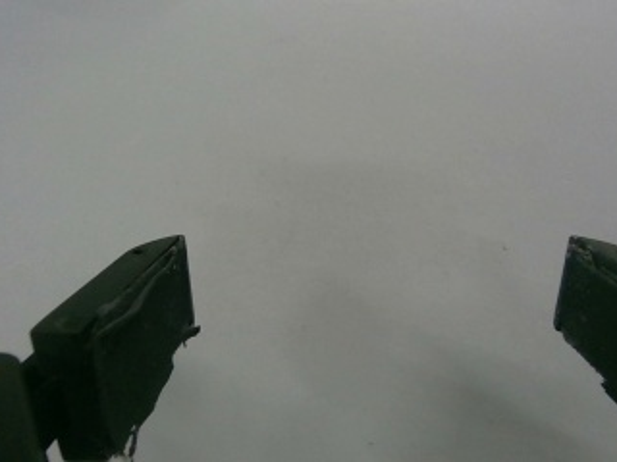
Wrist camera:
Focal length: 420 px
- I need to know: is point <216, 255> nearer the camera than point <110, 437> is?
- Nope
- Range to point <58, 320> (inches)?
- 2.5 inches
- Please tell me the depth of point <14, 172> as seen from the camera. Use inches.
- 7.2 inches
